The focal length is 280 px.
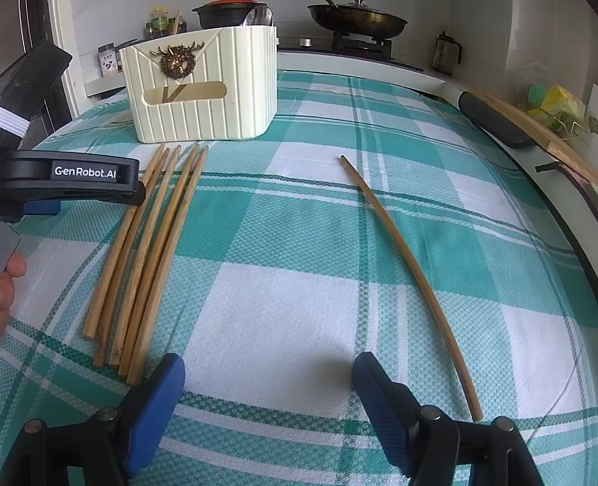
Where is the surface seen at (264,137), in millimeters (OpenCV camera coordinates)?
(-34, -115, 289)

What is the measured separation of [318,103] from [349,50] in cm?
49.6

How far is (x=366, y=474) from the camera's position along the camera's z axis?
8.0cm

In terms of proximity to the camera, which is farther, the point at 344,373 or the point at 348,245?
the point at 348,245

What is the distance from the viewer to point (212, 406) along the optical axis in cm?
9.7

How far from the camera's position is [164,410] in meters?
0.075

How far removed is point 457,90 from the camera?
1.645 ft

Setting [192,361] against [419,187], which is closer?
[192,361]

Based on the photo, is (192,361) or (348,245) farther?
(348,245)

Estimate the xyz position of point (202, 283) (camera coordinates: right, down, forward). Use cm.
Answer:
(-5.2, 2.1, 14.4)

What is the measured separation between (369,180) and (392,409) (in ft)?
0.638

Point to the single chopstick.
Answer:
[419,277]

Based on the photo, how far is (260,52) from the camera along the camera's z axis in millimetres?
228

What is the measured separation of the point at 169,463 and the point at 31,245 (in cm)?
21.6

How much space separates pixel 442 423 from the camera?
0.061 metres

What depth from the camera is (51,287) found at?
0.129 meters

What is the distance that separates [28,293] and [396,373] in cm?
23.4

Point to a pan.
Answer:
[357, 19]

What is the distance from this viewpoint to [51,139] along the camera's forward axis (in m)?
0.366
